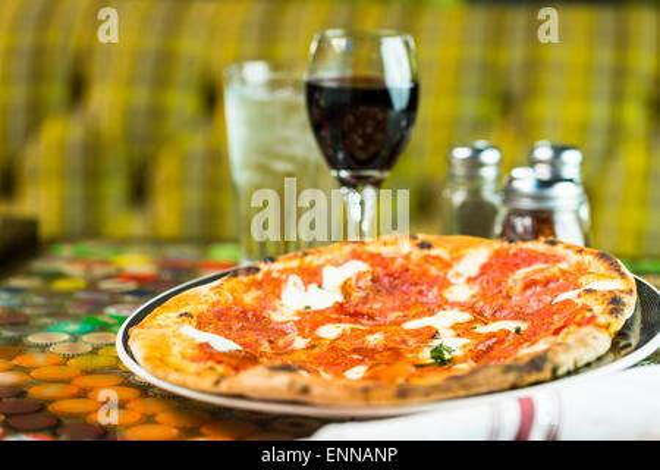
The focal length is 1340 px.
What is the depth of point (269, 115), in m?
1.11
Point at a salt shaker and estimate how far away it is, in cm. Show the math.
Position in the image: (471, 191)
Opposite edges: (465, 234), (478, 141)
Span in pixels = √((478 - 465)² + (234 - 141)²) = 94 px
Real span ≈ 7.8 cm
Depth = focal length · real span / span in pixels = 1340 · 7.8 / 94 = 111.2 cm
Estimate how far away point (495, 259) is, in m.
0.94
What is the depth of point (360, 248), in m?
0.95
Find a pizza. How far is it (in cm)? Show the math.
Position in the image: (389, 319)
Opposite edges: (129, 345), (635, 297)
Span in pixels = √((635 - 129)² + (345 - 297)²) = 508 px
Real span ≈ 31.9 cm
Depth = focal length · real span / span in pixels = 1340 · 31.9 / 508 = 84.1 cm
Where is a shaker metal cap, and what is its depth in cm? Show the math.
Position in the image: (540, 191)
Opposite edges: (505, 187), (584, 197)
Span in pixels = √((584 - 505)² + (197 - 187)²) = 80 px
Real span ≈ 6.0 cm
Depth = focal length · real span / span in pixels = 1340 · 6.0 / 80 = 100.5 cm
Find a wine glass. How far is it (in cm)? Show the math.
Position in the image: (361, 112)
Opposite edges: (360, 238), (363, 31)
Span in pixels = √((363 - 360)² + (238 - 31)²) = 207 px
Real span ≈ 15.5 cm
Depth = focal length · real span / span in pixels = 1340 · 15.5 / 207 = 100.3 cm
